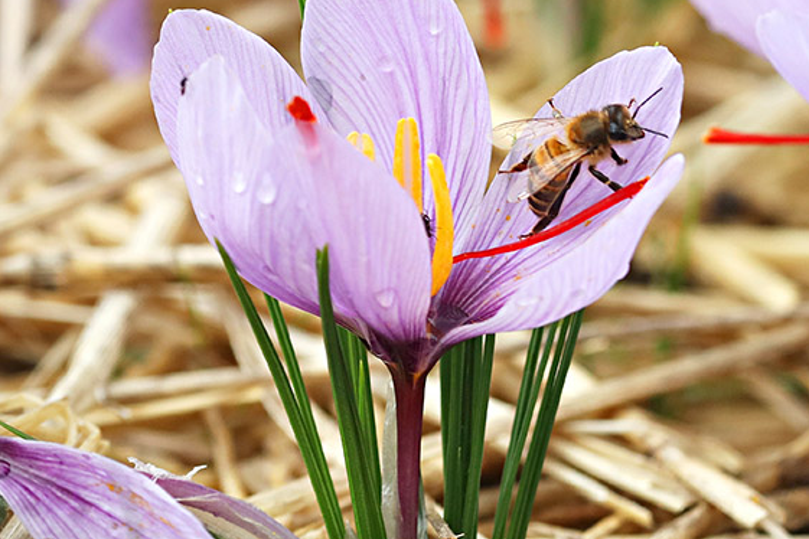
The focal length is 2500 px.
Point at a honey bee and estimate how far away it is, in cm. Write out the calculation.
Position in the image: (570, 152)
Opposite edges: (501, 172), (658, 92)
Size in the image = √((658 - 501)² + (172 - 92)²) = 176 px
Physical size ≈ 1.5 cm
Depth = focal length × physical size / size in the image = 2500 × 1.5 / 176 = 21.3 cm
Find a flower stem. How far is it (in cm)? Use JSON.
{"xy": [408, 459], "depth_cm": 21.5}
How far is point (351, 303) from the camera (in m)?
0.204
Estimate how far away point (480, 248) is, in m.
0.219
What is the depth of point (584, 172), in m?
0.219
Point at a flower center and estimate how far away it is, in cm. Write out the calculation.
Position in the image: (416, 190)
Opposite edges: (395, 123), (452, 268)
Size in the image = √((452 - 395)² + (268 - 123)²) = 156 px
Physical size ≈ 1.3 cm
Depth = focal length × physical size / size in the image = 2500 × 1.3 / 156 = 20.8 cm
